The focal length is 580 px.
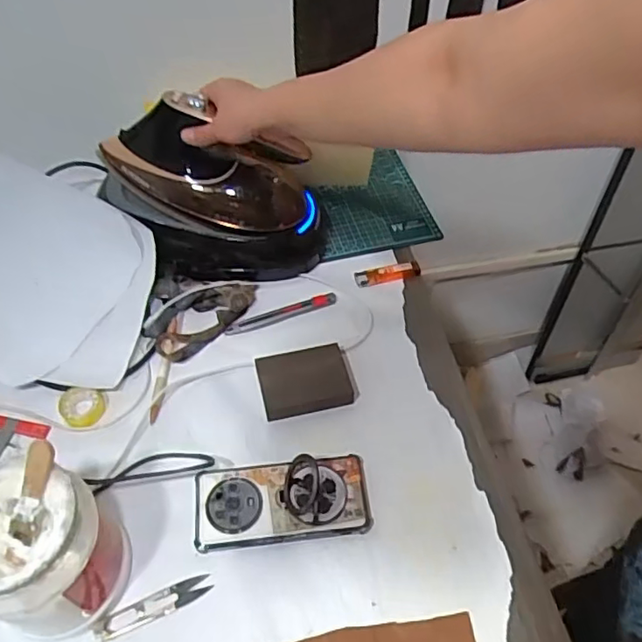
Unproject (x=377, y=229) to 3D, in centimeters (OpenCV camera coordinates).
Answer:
(8.7, -14.0, 89.6)

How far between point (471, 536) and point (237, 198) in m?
0.496

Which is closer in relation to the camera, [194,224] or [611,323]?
[194,224]

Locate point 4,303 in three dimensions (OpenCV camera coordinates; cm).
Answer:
(-45.9, -2.6, 84.7)

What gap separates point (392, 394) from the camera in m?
0.689

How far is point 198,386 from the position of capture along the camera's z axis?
68.9 cm

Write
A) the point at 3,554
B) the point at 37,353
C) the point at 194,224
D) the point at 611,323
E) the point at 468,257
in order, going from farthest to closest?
the point at 611,323, the point at 468,257, the point at 37,353, the point at 194,224, the point at 3,554

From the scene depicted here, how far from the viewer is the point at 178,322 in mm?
764

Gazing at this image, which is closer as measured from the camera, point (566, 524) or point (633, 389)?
point (566, 524)

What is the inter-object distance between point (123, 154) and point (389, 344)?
41.3cm

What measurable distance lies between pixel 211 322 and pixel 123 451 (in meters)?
0.201

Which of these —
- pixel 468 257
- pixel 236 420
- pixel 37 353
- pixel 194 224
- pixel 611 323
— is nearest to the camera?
pixel 236 420

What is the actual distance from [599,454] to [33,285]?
4.511 ft

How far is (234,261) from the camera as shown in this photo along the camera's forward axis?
79.7 cm

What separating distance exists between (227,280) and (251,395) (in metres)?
0.187

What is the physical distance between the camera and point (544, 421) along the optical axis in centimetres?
157.8

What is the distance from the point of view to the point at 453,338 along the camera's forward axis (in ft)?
5.235

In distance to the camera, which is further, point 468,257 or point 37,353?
point 468,257

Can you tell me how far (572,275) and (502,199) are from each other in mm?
335

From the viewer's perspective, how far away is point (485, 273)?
139.0 centimetres

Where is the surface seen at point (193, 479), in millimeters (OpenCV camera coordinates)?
(-133, 166, 612)

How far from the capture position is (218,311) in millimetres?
767

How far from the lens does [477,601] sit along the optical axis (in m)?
0.542
